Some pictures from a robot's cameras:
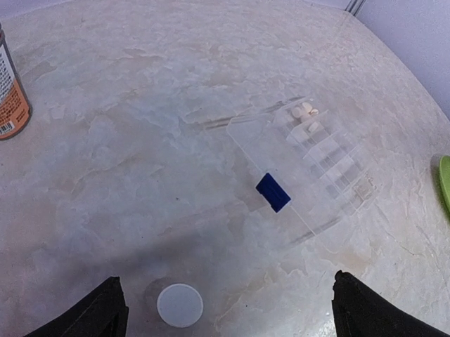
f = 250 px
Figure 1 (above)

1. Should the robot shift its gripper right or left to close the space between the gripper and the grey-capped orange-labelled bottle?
left
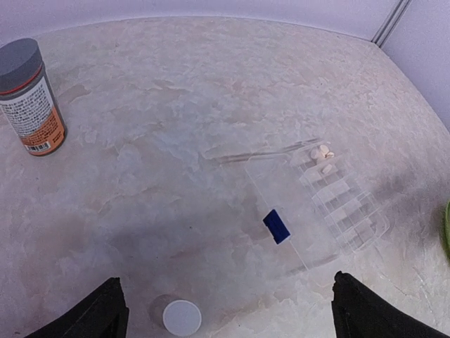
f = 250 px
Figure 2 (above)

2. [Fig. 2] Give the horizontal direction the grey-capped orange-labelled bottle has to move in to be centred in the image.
right
